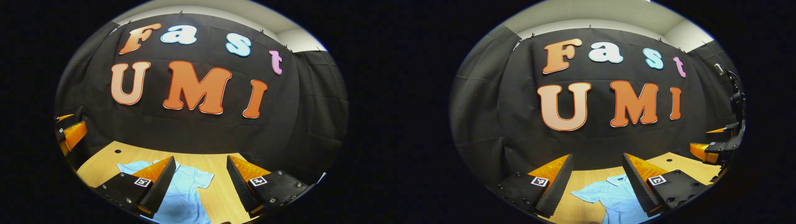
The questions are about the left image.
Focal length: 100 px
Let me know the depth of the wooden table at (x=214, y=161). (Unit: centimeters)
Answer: Roughly 60.9 centimeters
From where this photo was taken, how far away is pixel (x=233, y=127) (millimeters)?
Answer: Roughly 638 millimeters
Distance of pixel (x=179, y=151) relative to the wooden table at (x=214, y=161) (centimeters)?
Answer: Roughly 26.2 centimeters
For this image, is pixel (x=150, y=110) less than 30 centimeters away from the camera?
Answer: Nope
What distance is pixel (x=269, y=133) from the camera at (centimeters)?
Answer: Roughly 67.2 centimeters
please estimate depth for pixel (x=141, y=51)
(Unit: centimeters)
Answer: Roughly 41.4 centimeters
